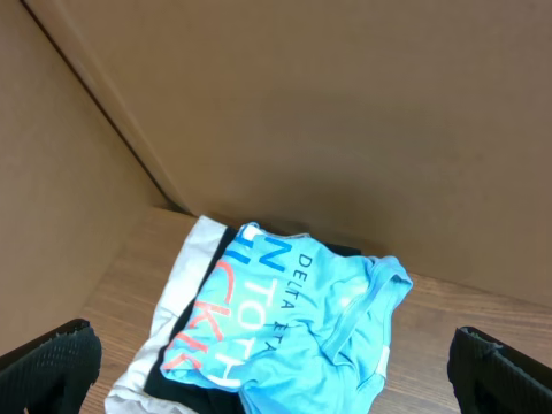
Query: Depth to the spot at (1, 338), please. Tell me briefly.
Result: The spot at (1, 338) lies at roughly 0.448 metres from the camera.
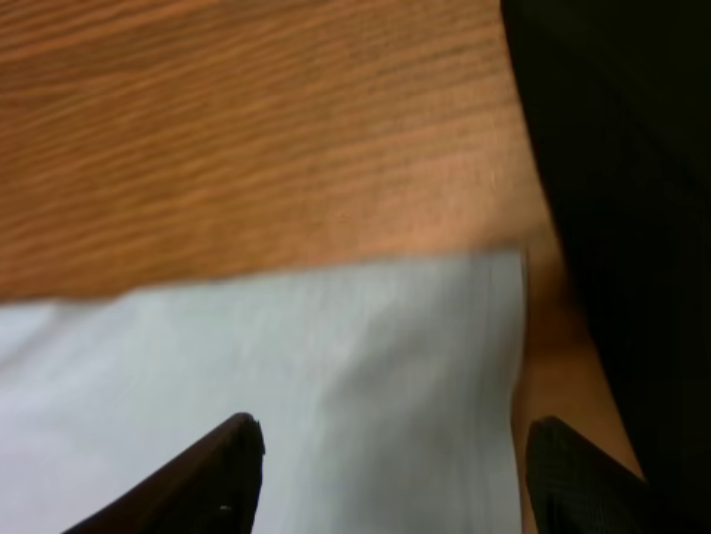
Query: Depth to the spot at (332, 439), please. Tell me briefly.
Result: The spot at (332, 439) lies at roughly 0.151 metres from the camera.
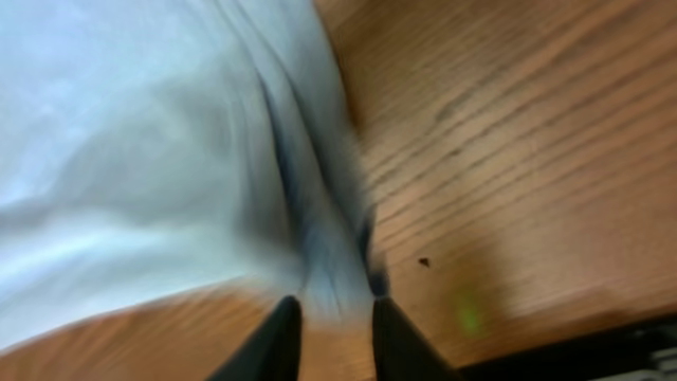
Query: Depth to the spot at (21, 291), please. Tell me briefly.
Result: The spot at (21, 291) lies at roughly 0.227 metres from the camera.
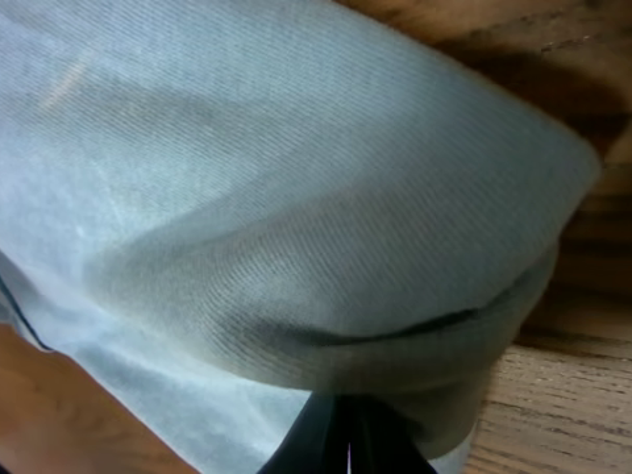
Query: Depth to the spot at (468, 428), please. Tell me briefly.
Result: The spot at (468, 428) lies at roughly 0.099 metres from the camera.
